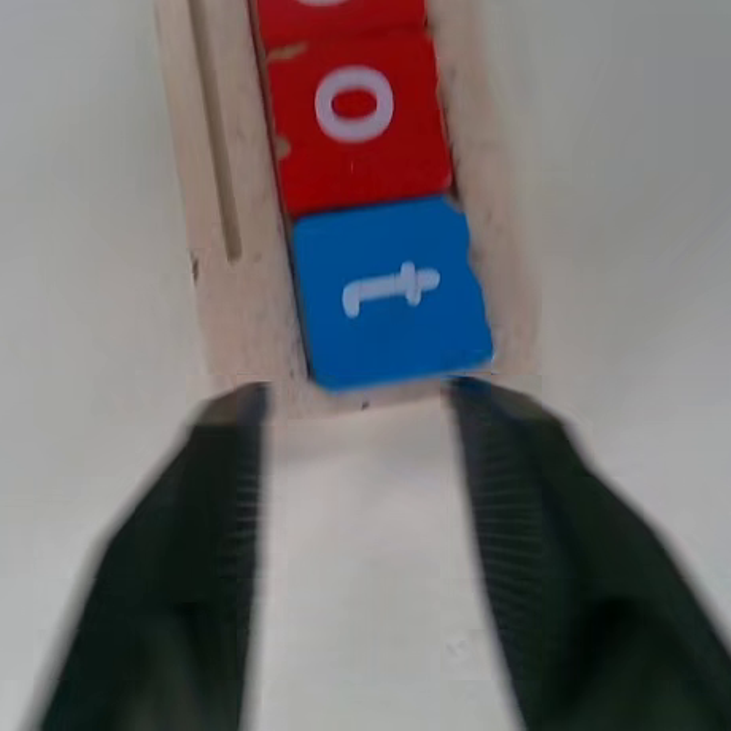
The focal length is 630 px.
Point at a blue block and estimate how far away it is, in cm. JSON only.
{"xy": [390, 290], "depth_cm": 11.3}
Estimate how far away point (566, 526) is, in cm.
6.5
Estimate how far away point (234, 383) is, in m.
0.117
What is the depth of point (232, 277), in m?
0.120
